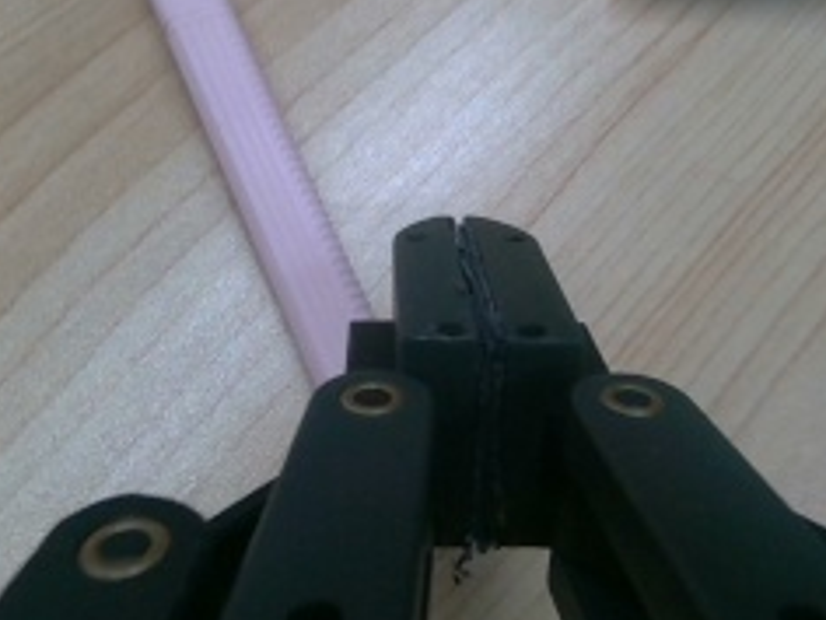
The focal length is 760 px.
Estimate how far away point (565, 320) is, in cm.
8.6
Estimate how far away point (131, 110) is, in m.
0.129
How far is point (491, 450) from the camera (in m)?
0.084
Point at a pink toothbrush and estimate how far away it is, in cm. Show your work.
Position in the image: (232, 138)
Edges: (209, 131), (273, 103)
Apparent span = sqrt((273 - 209)^2 + (131 - 103)^2) = 70 px
True span ≈ 1.2 cm
Distance from the camera = focal length * true span / apparent span = 760 * 1.2 / 70 = 13.0 cm
